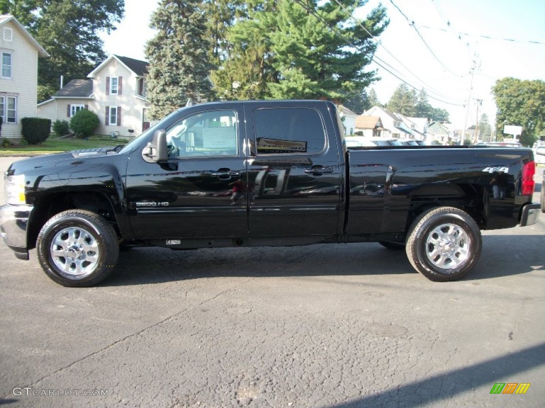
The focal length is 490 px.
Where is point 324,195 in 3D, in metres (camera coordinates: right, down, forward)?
(0.58, -0.09, 5.34)

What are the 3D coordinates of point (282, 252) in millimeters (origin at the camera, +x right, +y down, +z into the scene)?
(150, 696, 7016)

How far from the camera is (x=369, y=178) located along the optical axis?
5.39 meters

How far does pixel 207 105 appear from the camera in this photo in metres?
5.44

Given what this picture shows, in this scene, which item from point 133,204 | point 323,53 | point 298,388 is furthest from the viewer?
point 323,53

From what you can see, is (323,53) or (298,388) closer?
(298,388)

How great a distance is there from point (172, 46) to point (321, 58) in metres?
11.2

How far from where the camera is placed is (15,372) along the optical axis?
11.3 feet

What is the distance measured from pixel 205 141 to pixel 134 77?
41342mm

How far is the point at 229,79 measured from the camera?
1294 inches

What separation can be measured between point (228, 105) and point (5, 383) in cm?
341

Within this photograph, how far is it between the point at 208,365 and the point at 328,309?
1522mm

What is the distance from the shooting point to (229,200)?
5262mm

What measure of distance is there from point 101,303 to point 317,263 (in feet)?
9.13

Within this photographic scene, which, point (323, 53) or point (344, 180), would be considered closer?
point (344, 180)

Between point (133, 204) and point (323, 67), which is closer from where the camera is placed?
point (133, 204)

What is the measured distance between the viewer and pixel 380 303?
489cm

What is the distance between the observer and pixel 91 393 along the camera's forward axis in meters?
3.20

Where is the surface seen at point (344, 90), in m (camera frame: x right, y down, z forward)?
(4.74, -7.53, 32.16)

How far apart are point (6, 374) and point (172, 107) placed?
33.7 m

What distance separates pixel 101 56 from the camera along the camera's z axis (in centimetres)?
6606

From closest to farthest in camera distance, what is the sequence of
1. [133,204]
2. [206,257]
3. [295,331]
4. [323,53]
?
[295,331] → [133,204] → [206,257] → [323,53]

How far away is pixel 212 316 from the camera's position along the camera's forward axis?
178 inches
